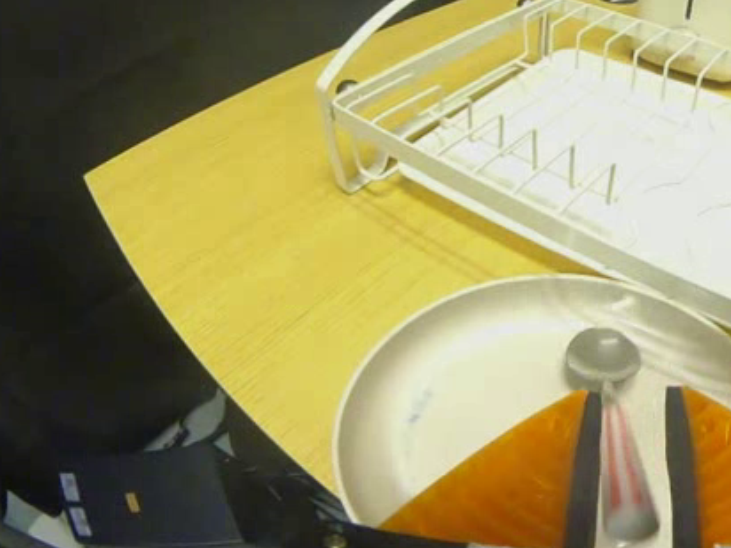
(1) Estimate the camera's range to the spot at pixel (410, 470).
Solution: 25.2cm.
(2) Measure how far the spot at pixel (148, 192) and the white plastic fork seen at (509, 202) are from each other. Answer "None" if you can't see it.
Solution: None
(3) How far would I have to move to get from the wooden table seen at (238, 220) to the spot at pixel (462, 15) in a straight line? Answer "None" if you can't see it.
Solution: 41.3cm.
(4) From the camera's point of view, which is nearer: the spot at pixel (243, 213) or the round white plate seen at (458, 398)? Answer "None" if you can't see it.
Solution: The round white plate seen at (458, 398).
